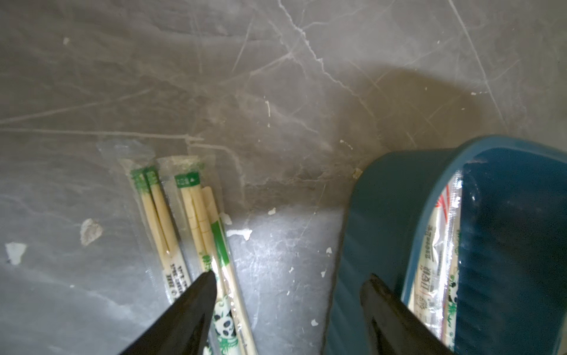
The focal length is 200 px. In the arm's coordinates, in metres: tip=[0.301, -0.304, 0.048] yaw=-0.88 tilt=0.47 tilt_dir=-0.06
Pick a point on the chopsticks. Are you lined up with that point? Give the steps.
Chopsticks: pixel (199, 215)
Where the gripper would land: (265, 246)
Offset right in the image ≈ -0.039 m
Offset up in the image ≈ 0.025 m
Image right, in the arm's axes = (cos(yaw), sin(yaw)) = (cos(-0.88), sin(-0.88)) = (0.637, -0.771)
Image up, in the arm's axes = (-sin(yaw), cos(yaw)) = (0.771, 0.637)
Move = offset right × image right + offset up × image up = -0.039 × (0.637, -0.771) + 0.025 × (0.771, 0.637) = (-0.006, 0.046) m
Target = tip + move = (0.301, -0.304) + (-0.006, 0.046) = (0.295, -0.258) m
Distance to move = √((-0.006)² + 0.046²) = 0.046 m
Lined up (within 0.02 m)? 0.046 ≥ 0.02, so no
